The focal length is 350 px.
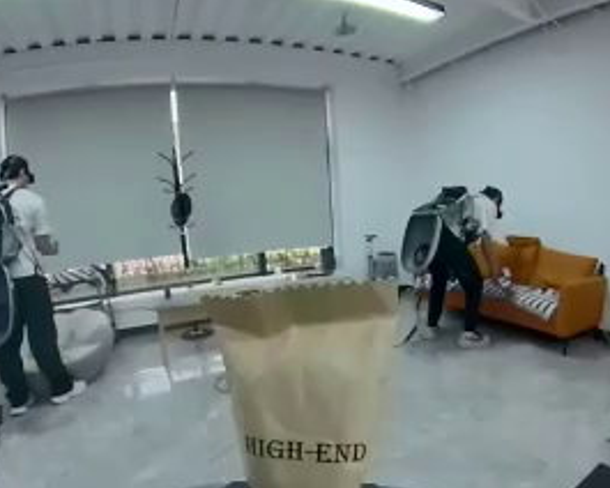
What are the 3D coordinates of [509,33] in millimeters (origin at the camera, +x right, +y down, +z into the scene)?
(1774, -1950, 2713)

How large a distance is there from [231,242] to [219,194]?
0.522 metres

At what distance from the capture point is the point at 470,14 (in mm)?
2857

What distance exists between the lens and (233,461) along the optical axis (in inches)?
50.85

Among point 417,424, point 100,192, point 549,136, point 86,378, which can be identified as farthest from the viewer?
point 100,192

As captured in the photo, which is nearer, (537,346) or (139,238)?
(537,346)

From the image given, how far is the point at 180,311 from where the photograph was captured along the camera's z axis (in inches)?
98.78

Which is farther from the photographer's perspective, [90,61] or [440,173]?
[440,173]

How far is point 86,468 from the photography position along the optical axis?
1.220 m

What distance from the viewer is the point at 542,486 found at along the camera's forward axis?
37.38 inches

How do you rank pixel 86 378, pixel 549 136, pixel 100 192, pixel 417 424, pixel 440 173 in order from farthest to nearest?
pixel 440 173, pixel 100 192, pixel 549 136, pixel 86 378, pixel 417 424

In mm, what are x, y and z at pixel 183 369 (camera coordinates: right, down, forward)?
(-882, 872, 2298)

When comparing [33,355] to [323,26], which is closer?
[33,355]

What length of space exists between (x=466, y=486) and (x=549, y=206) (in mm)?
2536

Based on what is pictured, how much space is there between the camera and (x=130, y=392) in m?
1.958

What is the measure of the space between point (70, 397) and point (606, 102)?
4373 millimetres

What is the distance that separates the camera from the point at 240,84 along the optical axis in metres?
3.579

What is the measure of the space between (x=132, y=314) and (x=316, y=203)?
2293 mm

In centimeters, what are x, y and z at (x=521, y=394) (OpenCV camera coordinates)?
(121.7, 79.9, 161.9)

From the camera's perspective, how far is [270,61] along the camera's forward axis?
3.595 m

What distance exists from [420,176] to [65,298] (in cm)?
400.3

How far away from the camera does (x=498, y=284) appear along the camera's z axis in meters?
2.643

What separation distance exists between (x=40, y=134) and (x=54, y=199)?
65.0cm
